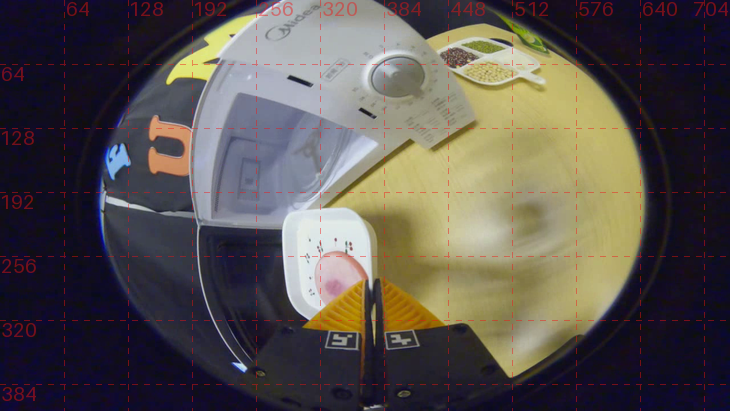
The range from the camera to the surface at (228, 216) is 0.279 meters.
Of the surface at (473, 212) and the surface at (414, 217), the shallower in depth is the surface at (473, 212).
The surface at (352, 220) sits 0.167 meters from the camera.
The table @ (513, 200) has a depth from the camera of 0.144 meters.
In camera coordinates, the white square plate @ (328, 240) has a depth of 0.190 meters.
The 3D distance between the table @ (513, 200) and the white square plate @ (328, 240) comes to 0.206 meters.
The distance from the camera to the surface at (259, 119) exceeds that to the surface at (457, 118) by 0.237 meters.
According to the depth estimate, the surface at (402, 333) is 0.063 meters from the camera.
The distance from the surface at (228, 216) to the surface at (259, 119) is 0.323 meters.
